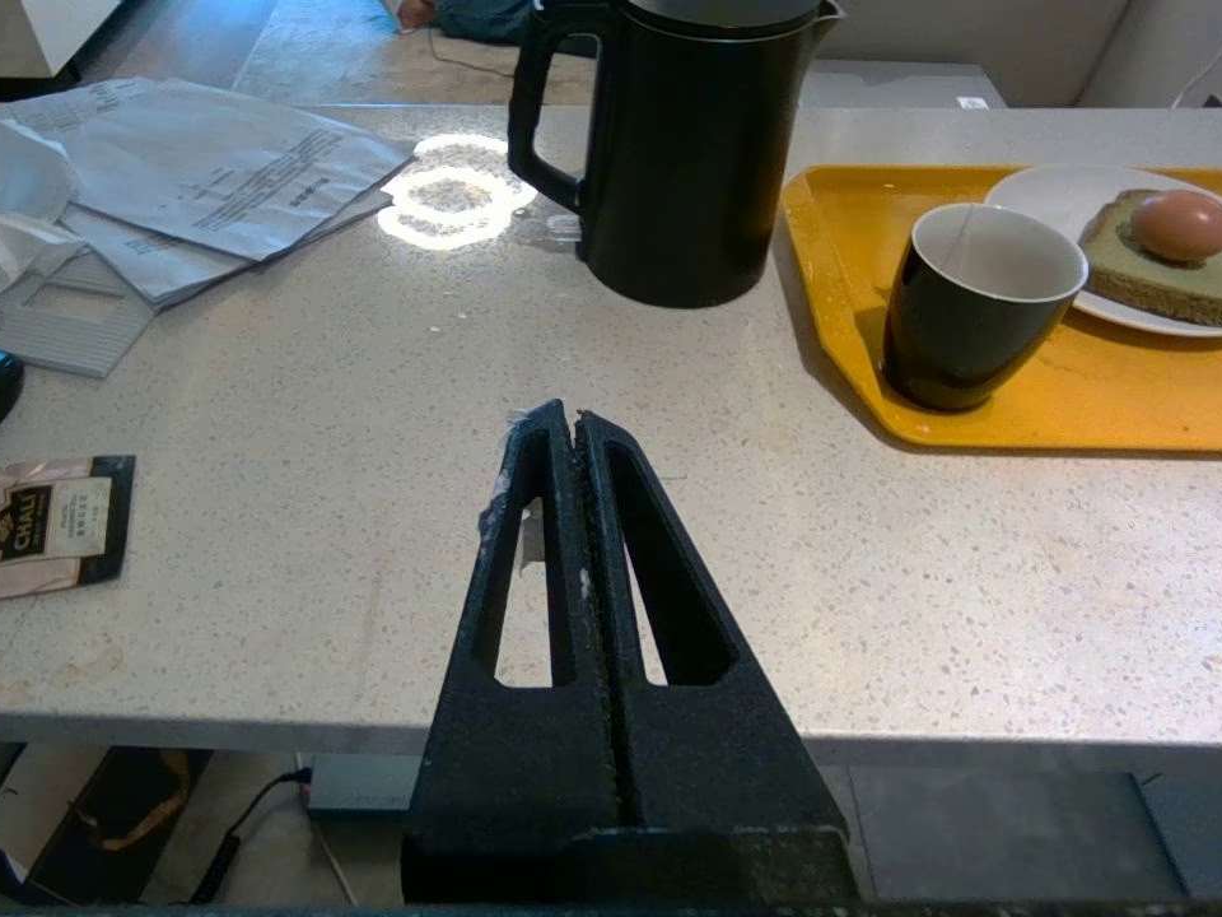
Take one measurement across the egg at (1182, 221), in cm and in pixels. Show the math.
Actual size ≈ 4.9 cm
Edge pixels: (1182, 190), (1182, 261)
Apparent size = 261 - 190 = 71 px
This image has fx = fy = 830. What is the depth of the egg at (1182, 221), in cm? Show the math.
Depth = focal length * actual size / apparent size = 830 * 4.9 / 71 = 57.3 cm
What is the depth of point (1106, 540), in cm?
44.8
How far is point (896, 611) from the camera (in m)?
0.423
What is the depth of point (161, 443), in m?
0.503
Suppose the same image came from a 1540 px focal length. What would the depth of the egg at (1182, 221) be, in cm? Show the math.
Depth = focal length * actual size / apparent size = 1540 * 4.9 / 71 = 106.3 cm
